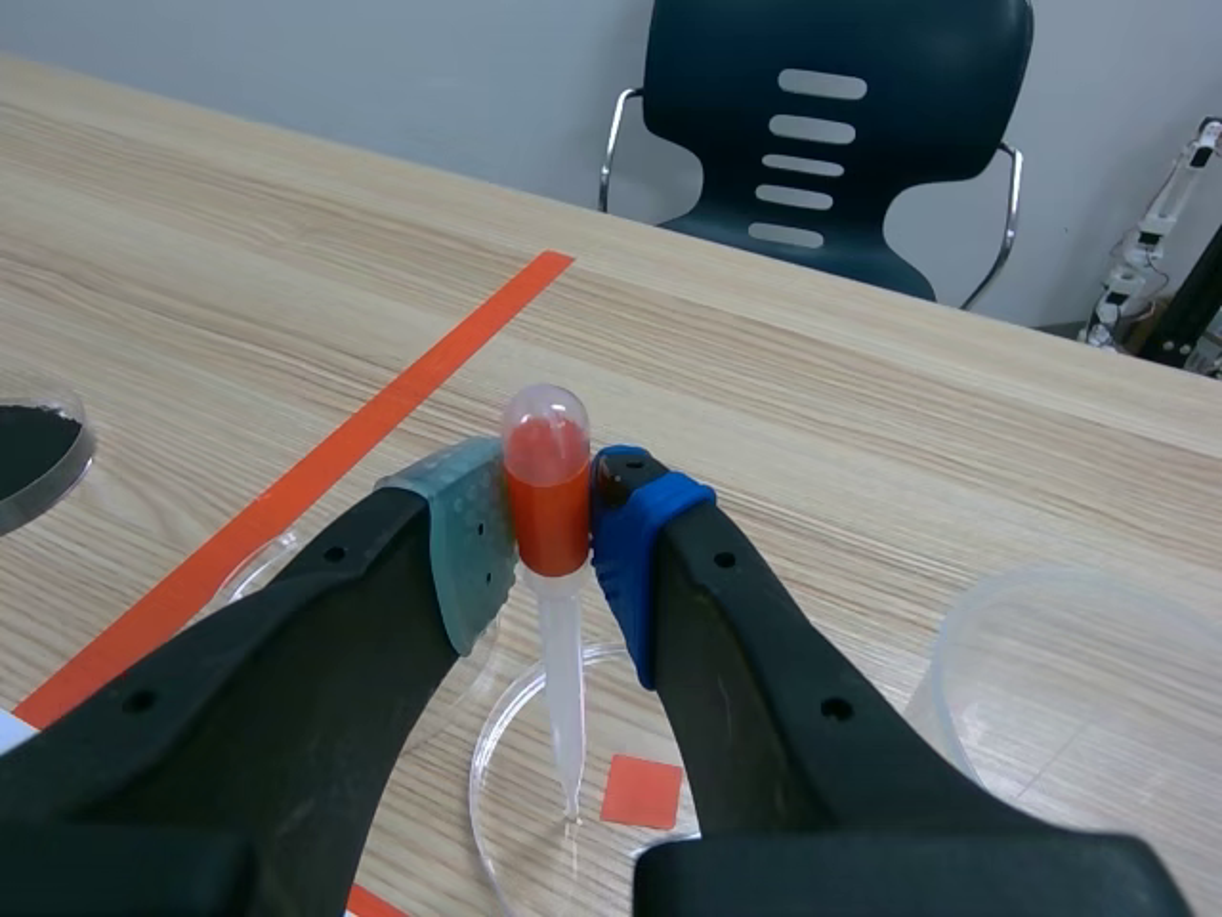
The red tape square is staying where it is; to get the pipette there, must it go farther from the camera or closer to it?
Farther.
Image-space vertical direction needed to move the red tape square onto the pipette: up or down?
Up.
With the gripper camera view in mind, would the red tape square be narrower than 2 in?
Yes.
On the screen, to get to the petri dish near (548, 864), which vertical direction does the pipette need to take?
Down.
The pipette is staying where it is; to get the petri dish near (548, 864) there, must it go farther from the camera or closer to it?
Closer.
